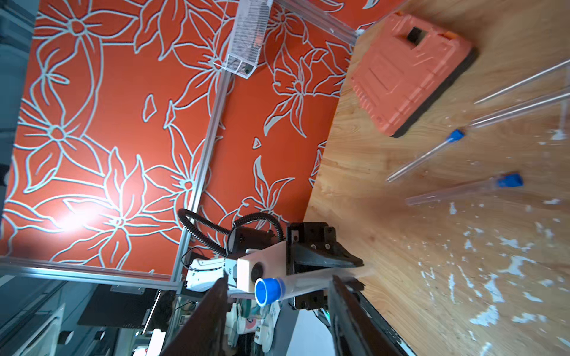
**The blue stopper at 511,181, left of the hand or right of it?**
right

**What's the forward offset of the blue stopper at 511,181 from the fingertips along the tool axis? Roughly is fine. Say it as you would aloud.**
seventeen centimetres

